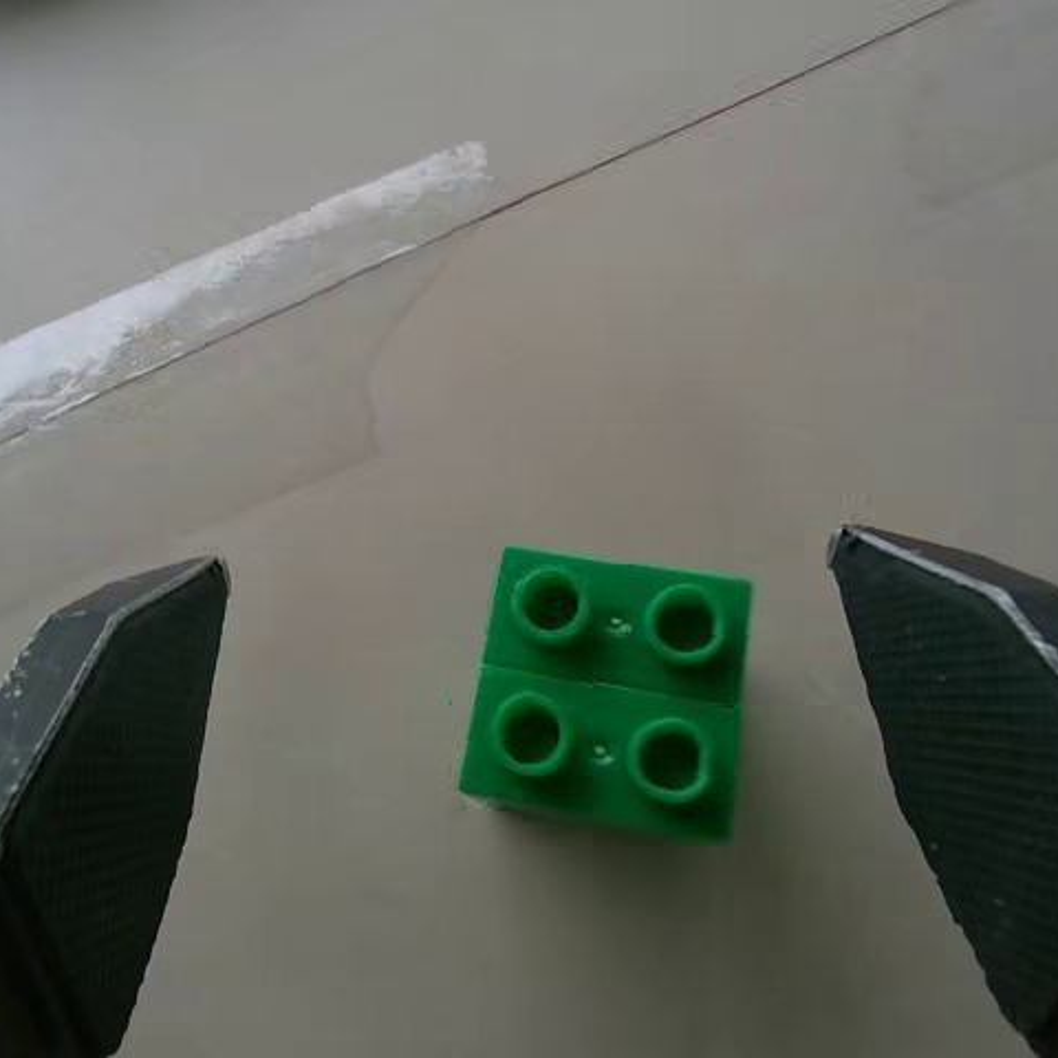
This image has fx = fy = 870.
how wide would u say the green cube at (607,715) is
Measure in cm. 3.0 cm.
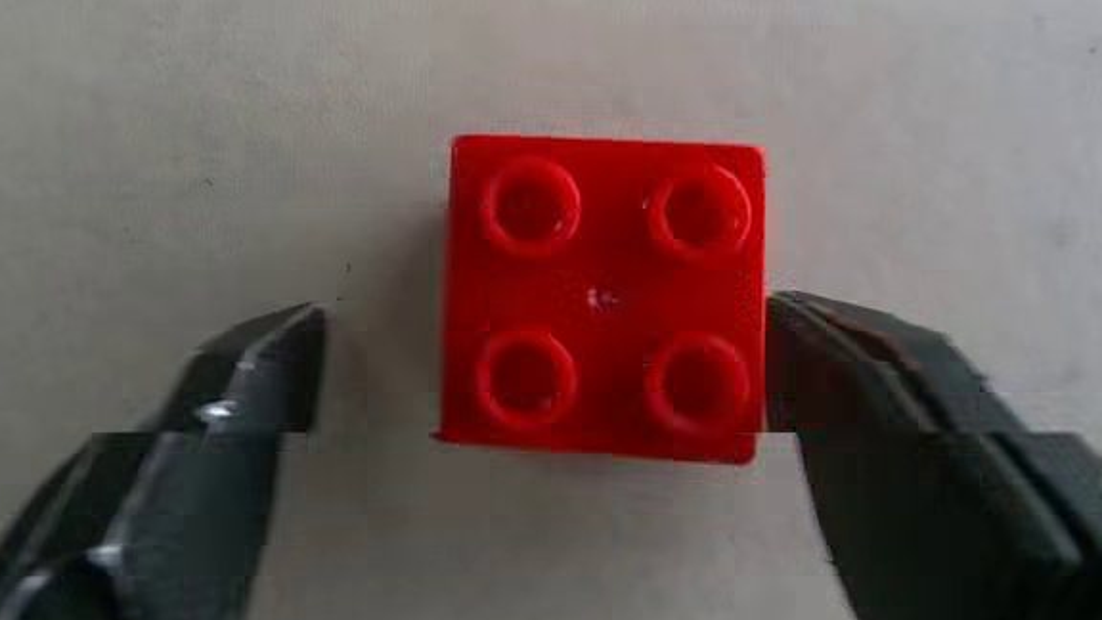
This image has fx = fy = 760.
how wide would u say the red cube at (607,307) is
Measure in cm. 3.6 cm.
